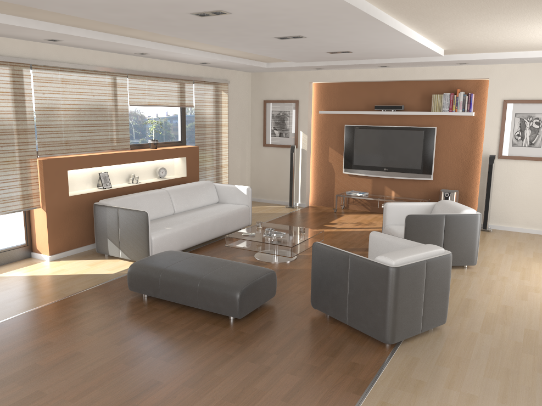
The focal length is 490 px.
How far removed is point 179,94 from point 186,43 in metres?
1.65

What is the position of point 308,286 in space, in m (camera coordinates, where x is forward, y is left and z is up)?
(5.03, -0.38, -0.86)

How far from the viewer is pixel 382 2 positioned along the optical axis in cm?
368

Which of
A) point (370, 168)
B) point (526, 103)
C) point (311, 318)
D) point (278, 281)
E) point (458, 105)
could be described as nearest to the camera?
point (311, 318)

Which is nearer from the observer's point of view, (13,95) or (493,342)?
(493,342)

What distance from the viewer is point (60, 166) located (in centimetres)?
575

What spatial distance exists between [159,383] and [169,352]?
42 centimetres

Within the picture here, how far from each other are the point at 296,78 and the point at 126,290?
5.51 meters

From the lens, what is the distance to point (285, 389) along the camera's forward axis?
316 cm

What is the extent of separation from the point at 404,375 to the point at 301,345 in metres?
0.80

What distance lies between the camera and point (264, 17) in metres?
3.90

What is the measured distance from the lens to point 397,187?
338 inches

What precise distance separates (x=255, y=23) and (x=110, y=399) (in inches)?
122

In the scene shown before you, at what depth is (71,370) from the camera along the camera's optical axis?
3.35 meters

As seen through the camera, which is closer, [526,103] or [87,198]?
[87,198]

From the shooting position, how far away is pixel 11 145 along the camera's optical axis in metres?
5.27

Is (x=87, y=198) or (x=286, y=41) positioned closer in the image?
(x=286, y=41)

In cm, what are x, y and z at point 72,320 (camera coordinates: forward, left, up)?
(414, 169, -100)

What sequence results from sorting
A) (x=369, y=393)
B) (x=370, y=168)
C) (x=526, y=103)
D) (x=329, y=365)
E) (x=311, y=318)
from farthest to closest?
(x=370, y=168), (x=526, y=103), (x=311, y=318), (x=329, y=365), (x=369, y=393)

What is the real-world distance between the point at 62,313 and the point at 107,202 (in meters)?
1.81

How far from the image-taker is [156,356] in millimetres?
3556

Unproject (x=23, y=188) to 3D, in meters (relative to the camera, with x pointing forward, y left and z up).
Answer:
(5.46, 2.78, 0.16)

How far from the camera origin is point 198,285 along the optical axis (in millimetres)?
4218
